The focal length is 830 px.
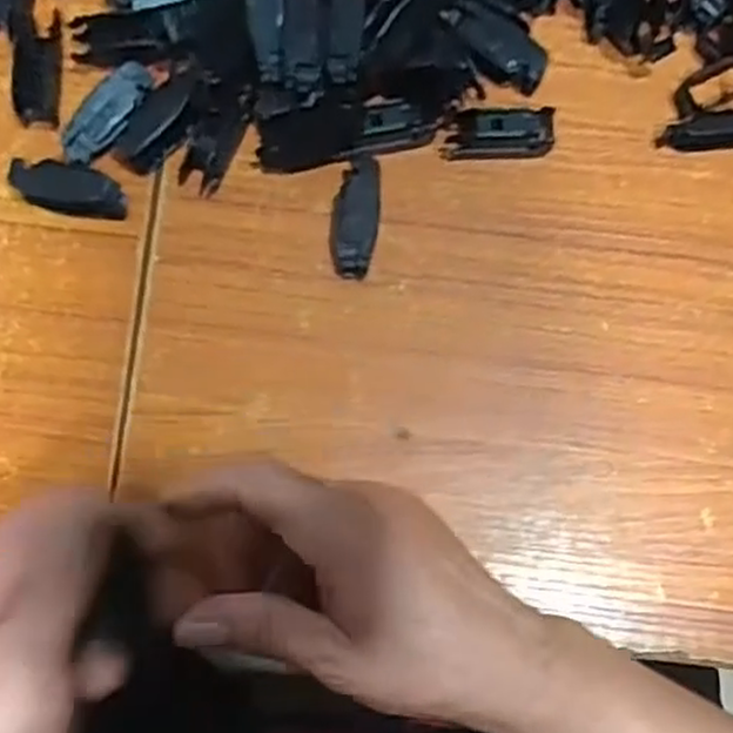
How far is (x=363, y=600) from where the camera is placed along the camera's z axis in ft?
0.858

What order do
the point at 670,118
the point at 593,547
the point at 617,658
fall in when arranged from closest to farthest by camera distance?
1. the point at 617,658
2. the point at 593,547
3. the point at 670,118

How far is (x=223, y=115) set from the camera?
0.393 metres

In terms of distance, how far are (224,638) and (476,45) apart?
283mm

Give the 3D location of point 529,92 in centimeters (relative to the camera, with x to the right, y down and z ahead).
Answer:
(7.5, -11.8, 40.8)

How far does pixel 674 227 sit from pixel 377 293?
0.139 meters

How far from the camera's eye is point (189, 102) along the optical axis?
39.4cm

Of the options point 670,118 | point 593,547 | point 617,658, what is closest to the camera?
point 617,658

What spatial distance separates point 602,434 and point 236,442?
16.3 cm

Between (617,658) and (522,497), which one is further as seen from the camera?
(522,497)

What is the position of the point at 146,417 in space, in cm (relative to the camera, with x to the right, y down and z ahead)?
(-9.7, 2.6, 37.4)

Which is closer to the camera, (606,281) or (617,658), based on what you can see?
(617,658)

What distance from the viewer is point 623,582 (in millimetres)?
351

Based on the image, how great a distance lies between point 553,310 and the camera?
15.10 inches

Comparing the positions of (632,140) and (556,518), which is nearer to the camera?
(556,518)

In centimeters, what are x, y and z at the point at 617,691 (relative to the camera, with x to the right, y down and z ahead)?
(8.7, 11.4, 26.9)

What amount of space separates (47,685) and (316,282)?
0.675 ft

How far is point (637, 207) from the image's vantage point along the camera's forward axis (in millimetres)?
395

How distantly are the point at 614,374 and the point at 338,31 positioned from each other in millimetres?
187

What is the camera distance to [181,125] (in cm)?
39.5

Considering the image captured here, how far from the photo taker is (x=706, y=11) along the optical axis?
1.330ft

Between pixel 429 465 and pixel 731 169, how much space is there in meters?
0.194

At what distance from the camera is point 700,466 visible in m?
0.364
